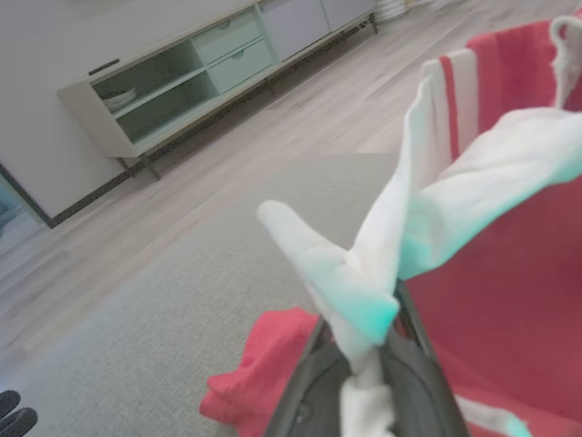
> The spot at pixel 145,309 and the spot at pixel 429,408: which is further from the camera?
the spot at pixel 145,309
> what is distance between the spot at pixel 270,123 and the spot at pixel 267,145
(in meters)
0.31 m
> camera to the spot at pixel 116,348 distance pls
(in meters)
0.35 m
